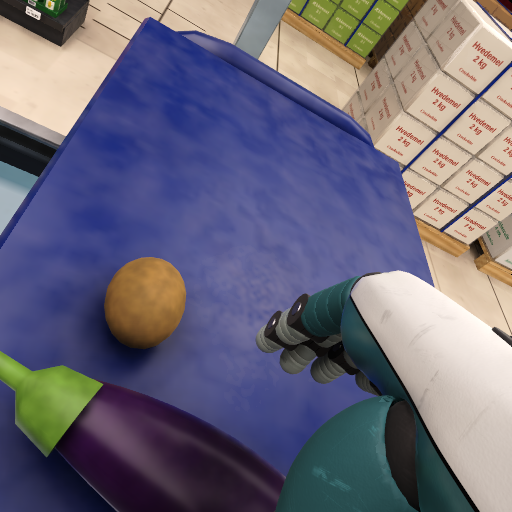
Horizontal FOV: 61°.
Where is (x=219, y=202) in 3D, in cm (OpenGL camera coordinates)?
(-3.6, 5.3, -42.5)

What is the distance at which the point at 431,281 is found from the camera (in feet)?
1.791

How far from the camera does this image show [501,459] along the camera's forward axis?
68 millimetres

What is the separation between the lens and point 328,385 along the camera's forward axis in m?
0.357

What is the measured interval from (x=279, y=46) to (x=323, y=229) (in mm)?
4047

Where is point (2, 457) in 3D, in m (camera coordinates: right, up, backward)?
(-0.128, -0.102, -0.218)

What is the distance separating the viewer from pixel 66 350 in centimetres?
26.6

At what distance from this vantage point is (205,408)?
0.290 meters

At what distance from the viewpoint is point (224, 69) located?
0.603m

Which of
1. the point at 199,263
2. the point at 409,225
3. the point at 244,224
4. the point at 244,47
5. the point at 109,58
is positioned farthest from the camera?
the point at 244,47

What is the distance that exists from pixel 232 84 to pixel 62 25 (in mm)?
2119

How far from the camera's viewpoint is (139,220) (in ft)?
1.176

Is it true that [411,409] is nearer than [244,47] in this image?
Yes

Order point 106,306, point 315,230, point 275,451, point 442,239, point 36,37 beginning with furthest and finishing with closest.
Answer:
point 442,239 > point 36,37 > point 315,230 > point 275,451 > point 106,306

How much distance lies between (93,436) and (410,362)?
6.50 inches

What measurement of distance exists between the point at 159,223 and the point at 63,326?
0.411 feet

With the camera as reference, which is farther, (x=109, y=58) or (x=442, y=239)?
(x=442, y=239)

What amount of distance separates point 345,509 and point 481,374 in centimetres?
4.0

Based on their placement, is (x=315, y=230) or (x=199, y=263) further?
(x=315, y=230)

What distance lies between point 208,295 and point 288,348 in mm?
156

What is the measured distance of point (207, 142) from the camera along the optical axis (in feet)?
1.561

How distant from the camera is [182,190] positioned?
1.338 feet

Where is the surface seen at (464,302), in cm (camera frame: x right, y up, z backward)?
(142.1, -31.7, -294.0)
